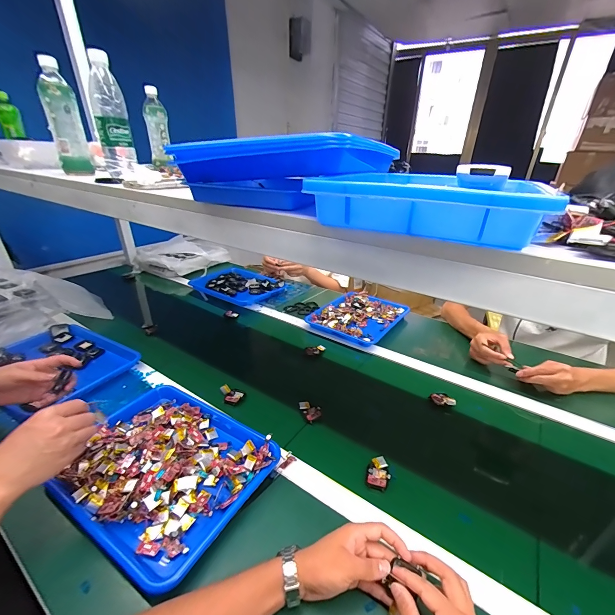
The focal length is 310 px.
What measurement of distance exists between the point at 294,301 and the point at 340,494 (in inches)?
27.85

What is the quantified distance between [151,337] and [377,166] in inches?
30.01

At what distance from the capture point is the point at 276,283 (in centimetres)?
116.8

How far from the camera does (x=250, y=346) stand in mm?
2232

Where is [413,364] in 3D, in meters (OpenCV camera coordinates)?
(0.283, 0.156, 0.805)

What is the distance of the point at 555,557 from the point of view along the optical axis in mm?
392

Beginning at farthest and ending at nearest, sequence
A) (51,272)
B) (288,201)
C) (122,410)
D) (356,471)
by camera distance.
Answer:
(51,272) → (122,410) → (356,471) → (288,201)

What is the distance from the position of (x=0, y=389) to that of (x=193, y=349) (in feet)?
4.28

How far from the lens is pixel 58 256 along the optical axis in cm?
169.5

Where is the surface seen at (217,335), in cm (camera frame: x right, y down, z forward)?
(-53.4, 17.4, 186.2)

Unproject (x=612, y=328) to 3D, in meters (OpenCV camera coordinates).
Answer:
(0.235, 0.017, 0.229)

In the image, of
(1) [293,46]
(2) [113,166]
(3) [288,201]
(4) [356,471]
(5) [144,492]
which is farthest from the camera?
(1) [293,46]

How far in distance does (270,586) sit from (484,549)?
1.006ft

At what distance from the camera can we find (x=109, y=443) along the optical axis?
523 mm

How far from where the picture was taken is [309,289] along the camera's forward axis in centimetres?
124.3

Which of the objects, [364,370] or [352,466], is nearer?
[352,466]

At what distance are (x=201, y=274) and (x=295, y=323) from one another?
57.9cm

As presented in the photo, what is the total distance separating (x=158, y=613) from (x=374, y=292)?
7.713 ft

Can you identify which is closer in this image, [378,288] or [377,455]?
[377,455]

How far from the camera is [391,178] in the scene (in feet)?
1.64

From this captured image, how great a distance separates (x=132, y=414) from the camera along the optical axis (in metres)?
0.60

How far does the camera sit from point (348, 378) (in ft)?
2.56
